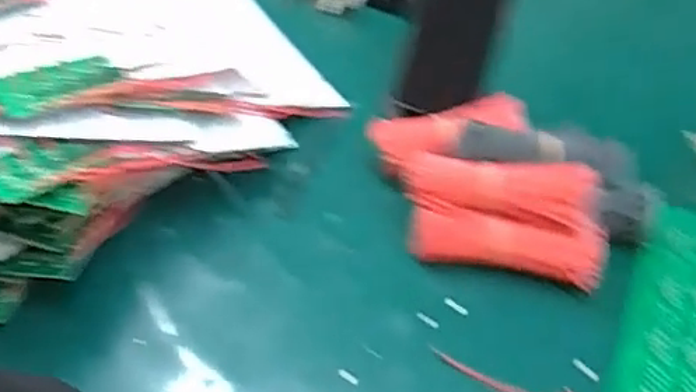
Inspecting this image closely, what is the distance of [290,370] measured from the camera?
0.50 metres

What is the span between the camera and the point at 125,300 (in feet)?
1.74

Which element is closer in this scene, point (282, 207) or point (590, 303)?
point (590, 303)

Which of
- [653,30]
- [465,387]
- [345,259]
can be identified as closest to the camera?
[465,387]

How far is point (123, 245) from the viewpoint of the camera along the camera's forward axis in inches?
22.22

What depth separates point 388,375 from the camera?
0.49 metres

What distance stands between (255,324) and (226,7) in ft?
1.26

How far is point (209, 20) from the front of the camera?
0.74 m

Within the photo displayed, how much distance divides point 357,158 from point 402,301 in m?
0.14

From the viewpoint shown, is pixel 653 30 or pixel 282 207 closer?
pixel 282 207

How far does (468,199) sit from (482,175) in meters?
0.02

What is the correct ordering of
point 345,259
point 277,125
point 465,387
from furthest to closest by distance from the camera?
1. point 277,125
2. point 345,259
3. point 465,387

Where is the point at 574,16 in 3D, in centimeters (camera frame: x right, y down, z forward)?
(27.7, -22.2, 98.2)

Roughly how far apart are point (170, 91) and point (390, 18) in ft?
0.92

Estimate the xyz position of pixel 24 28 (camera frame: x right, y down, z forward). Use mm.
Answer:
(-264, -136, 615)

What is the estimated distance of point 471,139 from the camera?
569 mm

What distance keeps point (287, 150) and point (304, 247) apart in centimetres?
10.1

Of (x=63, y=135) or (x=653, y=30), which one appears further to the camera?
(x=653, y=30)

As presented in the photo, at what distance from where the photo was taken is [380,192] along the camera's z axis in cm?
59.8

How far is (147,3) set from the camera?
28.01 inches

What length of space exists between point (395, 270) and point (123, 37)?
1.000 feet

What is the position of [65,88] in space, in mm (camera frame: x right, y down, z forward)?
(-201, -76, 539)

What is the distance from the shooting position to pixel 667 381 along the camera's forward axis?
487 millimetres
